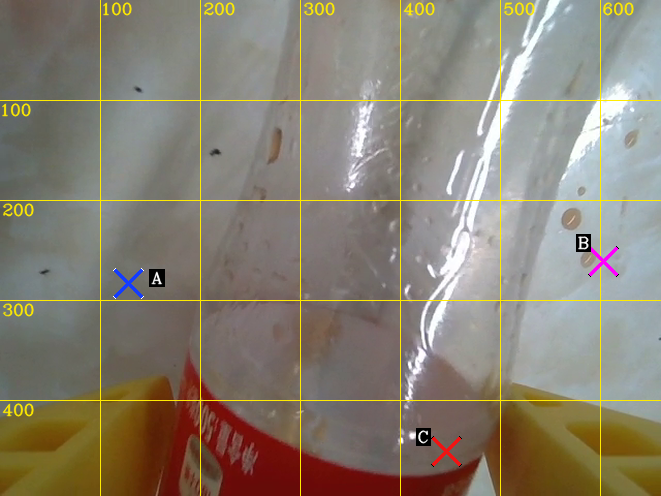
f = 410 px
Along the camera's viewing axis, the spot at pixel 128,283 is 11 centimetres out.
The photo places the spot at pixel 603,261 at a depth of 12 centimetres.
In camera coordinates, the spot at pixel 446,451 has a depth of 7 centimetres.
